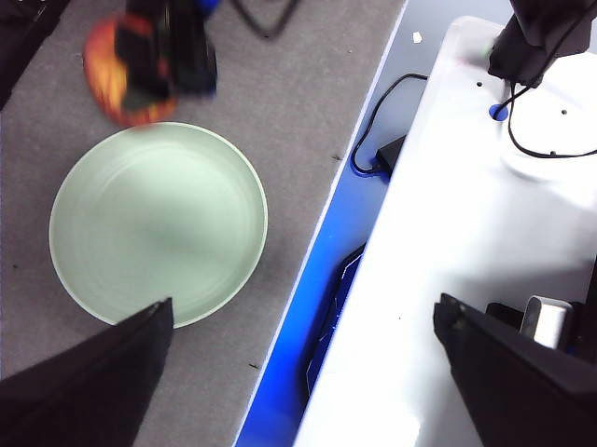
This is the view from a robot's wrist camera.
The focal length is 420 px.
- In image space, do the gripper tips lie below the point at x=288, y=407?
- no
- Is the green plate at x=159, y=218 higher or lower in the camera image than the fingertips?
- higher
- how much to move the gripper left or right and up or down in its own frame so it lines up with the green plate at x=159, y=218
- left by 14.5 centimeters and down by 7.0 centimeters
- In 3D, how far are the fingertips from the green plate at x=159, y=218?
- 32.3 centimeters
